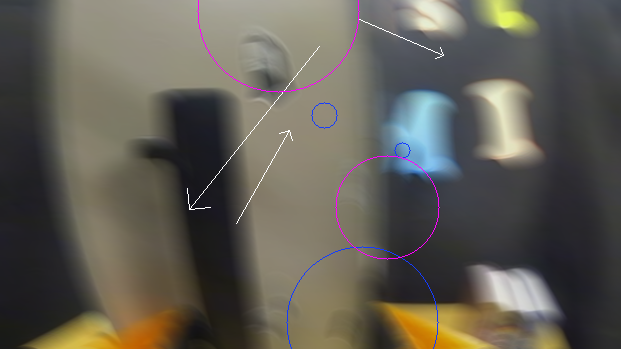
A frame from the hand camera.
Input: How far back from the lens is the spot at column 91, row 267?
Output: 11.5 centimeters.
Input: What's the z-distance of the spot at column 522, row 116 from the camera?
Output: 106.2 centimeters.
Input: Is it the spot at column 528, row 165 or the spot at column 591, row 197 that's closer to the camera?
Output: The spot at column 591, row 197.
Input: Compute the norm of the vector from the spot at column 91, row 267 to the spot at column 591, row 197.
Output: 122.4 centimeters.
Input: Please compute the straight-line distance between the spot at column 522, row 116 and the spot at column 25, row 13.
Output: 174.5 centimeters.
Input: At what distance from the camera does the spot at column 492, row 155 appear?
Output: 109.3 centimeters.
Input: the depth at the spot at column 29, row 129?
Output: 87.9 centimeters.
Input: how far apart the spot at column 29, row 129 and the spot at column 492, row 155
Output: 151.9 centimeters.
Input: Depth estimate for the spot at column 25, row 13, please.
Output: 79.7 centimeters.
